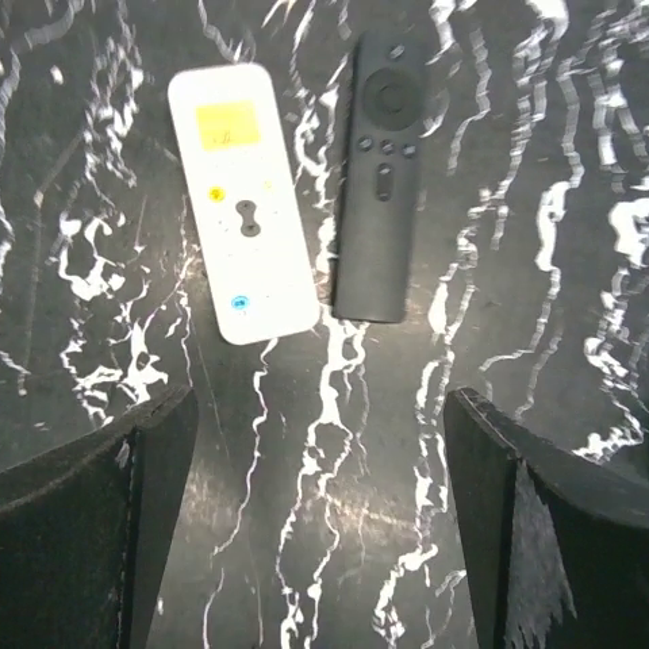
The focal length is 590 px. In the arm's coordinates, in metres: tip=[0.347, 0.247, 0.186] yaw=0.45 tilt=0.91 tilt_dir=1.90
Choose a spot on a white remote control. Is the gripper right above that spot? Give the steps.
White remote control: pixel (242, 203)
Spot straight below the gripper: (283, 374)
Gap right in the picture ≈ -0.021 m
Gap up in the picture ≈ 0.082 m
Picture right, in the arm's axes = (cos(yaw), sin(yaw)) = (cos(0.45), sin(0.45)) = (0.900, 0.435)
Picture up, in the arm's axes = (-sin(yaw), cos(yaw)) = (-0.435, 0.900)
Move = gap right × picture right + gap up × picture up = -0.021 × (0.900, 0.435) + 0.082 × (-0.435, 0.900) = (-0.055, 0.065) m
Target = tip + move = (0.347, 0.247) + (-0.055, 0.065) = (0.292, 0.312) m
Distance to move = √((-0.055)² + 0.065²) = 0.085 m
Lined up (within 0.02 m)? 0.085 ≥ 0.02, so no
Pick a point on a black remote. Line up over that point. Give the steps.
Black remote: pixel (377, 177)
Spot straight below the gripper: (283, 374)
Gap right in the picture ≈ 0.048 m
Gap up in the picture ≈ 0.101 m
Picture right, in the arm's axes = (cos(yaw), sin(yaw)) = (cos(0.45), sin(0.45)) = (0.900, 0.435)
Picture up, in the arm's axes = (-sin(yaw), cos(yaw)) = (-0.435, 0.900)
Move = gap right × picture right + gap up × picture up = 0.048 × (0.900, 0.435) + 0.101 × (-0.435, 0.900) = (-0.001, 0.112) m
Target = tip + move = (0.347, 0.247) + (-0.001, 0.112) = (0.346, 0.359) m
Distance to move = √((-0.001)² + 0.112²) = 0.112 m
Lined up before moving (within 0.02 m)? 0.112 ≥ 0.02, so no
